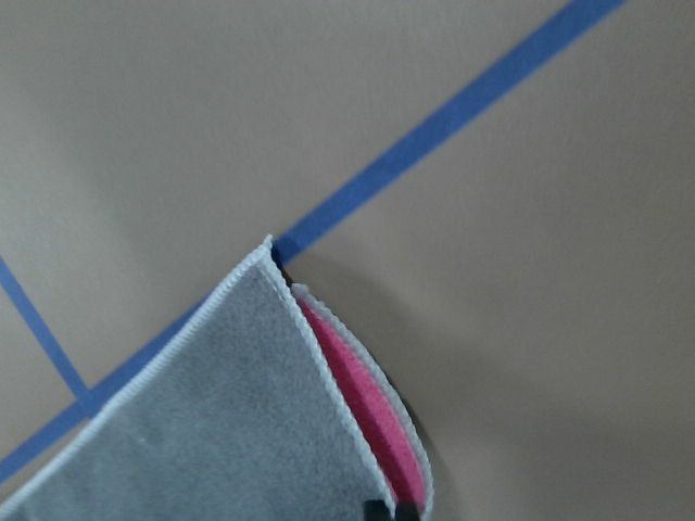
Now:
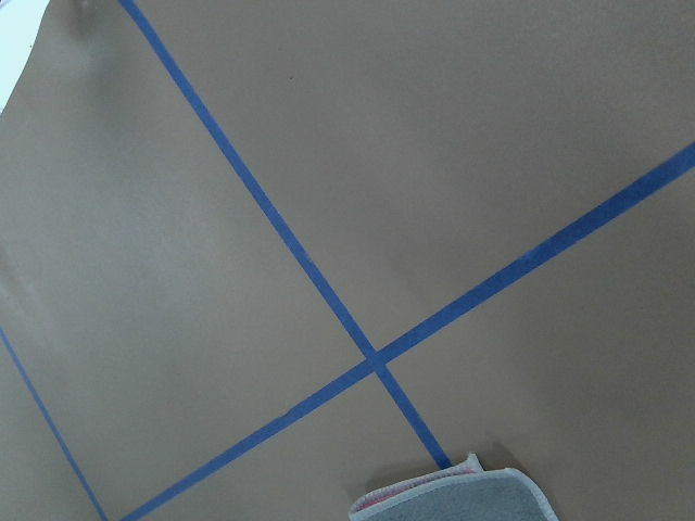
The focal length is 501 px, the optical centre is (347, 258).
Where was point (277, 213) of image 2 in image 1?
out of view
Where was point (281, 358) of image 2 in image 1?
[11, 424]
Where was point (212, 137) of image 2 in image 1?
out of view
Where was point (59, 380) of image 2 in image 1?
out of view
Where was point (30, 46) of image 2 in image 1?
out of view
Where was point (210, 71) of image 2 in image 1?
out of view
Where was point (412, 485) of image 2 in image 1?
out of view
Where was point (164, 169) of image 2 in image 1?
out of view
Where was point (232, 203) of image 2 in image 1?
out of view
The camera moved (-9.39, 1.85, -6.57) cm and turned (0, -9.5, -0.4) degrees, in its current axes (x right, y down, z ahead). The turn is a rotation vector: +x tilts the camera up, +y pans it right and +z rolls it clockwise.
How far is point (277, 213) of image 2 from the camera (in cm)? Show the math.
In image 1: out of view, so can't triangulate
Depth: about 36.0 cm
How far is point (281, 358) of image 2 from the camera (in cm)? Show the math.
In image 1: (11, 424)
Lens distortion: small
Without the rotation = (11, 424) rotated by (0, 9.5, 0.4) degrees = (119, 407)
Shift in x = 119 - 281 = -162 px
Pixels from centre = 119 - 347 = -228 px
Depth = (focal length * move right - pixels from centre * move ahead) / shift = (501 * (-9.39) - (-228) * (-6.57)) / (-162) = (-4704.39 - 1497.96) / (-162) = -6202.35 / (-162) = 38.3 cm
